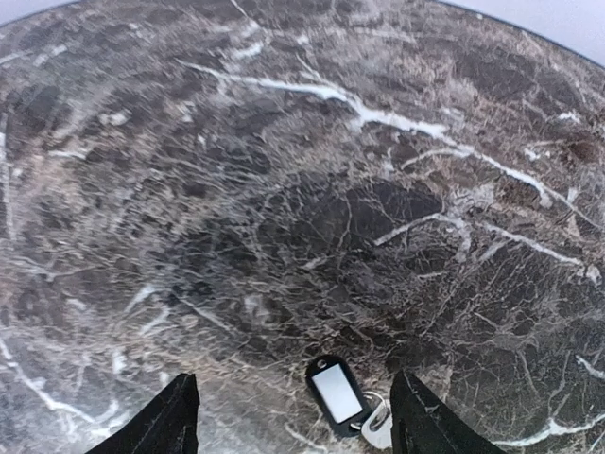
Current distance from fingertips to the silver key?
Answer: ~8.1cm.
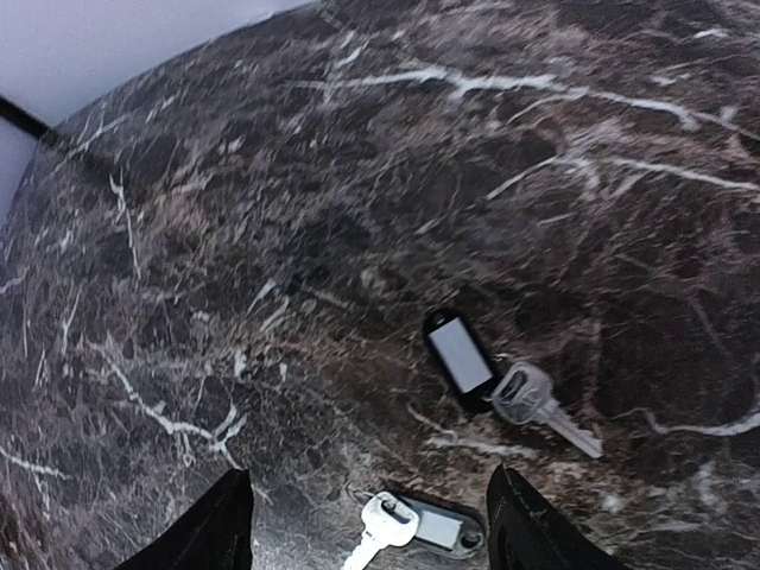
Current distance from fingertips to the key at x=524, y=398?
Answer: ~8.7cm.
